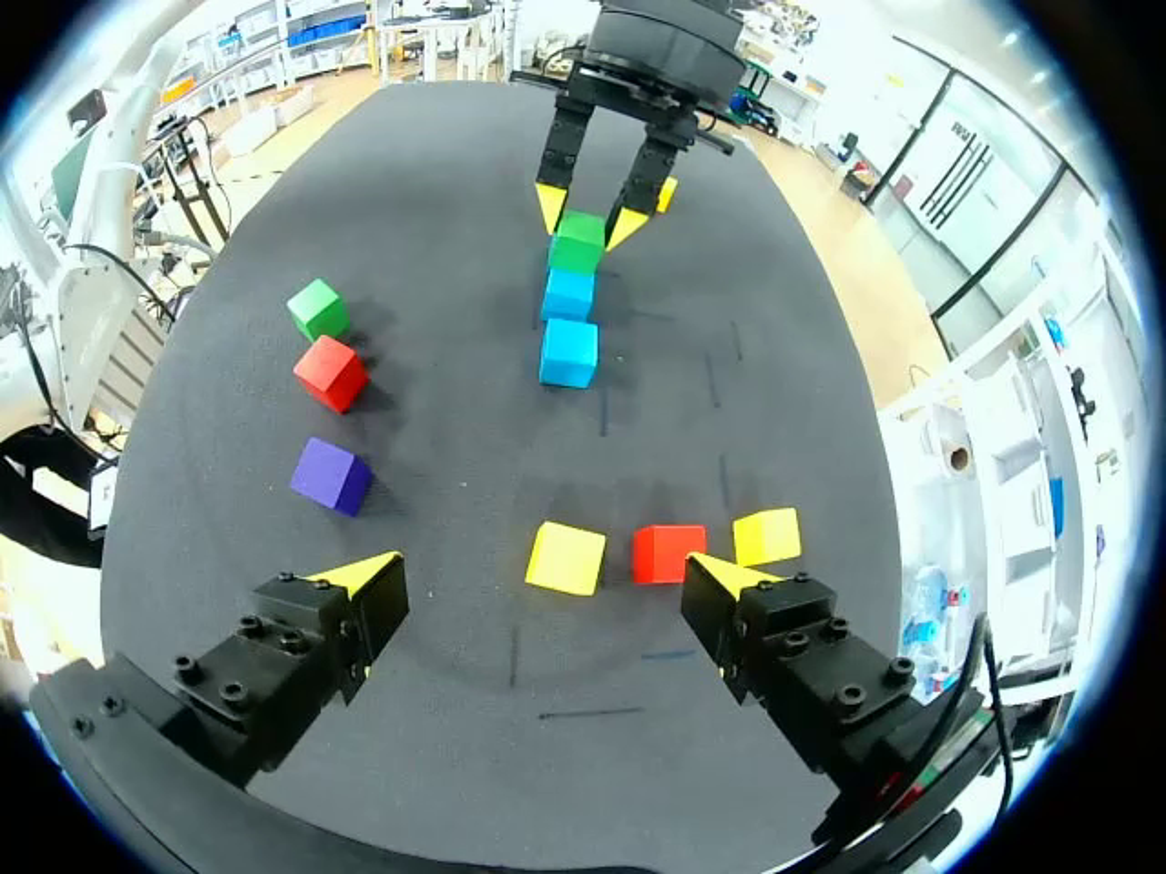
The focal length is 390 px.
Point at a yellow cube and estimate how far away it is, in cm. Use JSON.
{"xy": [569, 554], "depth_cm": 17.3}
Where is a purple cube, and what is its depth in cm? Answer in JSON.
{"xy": [334, 477], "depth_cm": 16.6}
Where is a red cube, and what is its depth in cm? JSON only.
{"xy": [330, 368], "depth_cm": 18.8}
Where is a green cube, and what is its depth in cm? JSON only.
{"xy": [317, 308], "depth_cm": 20.2}
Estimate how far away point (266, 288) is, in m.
0.237
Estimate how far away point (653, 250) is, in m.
0.313
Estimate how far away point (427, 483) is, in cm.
20.4
